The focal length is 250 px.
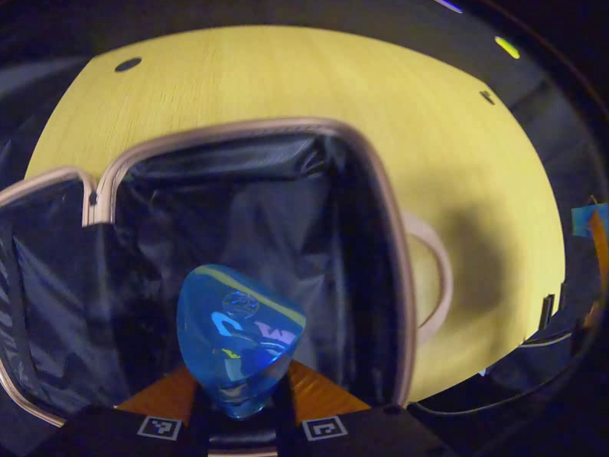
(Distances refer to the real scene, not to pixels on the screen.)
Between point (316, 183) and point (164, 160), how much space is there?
138mm

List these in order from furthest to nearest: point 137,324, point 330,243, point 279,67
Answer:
point 279,67 > point 330,243 > point 137,324

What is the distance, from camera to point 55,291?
0.416 feet

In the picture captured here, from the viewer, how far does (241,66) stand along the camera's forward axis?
0.959 feet

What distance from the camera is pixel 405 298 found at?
0.532 ft

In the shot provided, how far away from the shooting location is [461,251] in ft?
0.89

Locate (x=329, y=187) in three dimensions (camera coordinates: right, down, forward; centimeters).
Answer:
(2.5, -4.4, 23.4)

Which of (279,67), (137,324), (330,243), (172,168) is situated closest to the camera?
(137,324)

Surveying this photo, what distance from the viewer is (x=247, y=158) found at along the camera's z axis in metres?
0.20

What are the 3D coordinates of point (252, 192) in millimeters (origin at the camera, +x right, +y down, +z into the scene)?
(-46, -38, 223)

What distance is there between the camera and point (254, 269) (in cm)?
21.0

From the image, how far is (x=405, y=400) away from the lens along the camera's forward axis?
0.447 feet

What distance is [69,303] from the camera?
0.416ft

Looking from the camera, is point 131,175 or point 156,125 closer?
point 131,175

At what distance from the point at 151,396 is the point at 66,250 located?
0.17 meters

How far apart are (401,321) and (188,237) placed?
0.636 feet

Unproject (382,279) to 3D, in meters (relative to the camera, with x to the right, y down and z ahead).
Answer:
(0.061, 0.042, 0.180)

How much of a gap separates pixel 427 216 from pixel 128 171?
1.035 feet

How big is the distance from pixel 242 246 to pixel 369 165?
0.13m

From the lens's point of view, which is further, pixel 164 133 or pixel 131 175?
pixel 164 133

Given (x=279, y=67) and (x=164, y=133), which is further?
(x=279, y=67)

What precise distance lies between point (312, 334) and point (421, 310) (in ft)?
0.42

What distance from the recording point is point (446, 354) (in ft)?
0.77
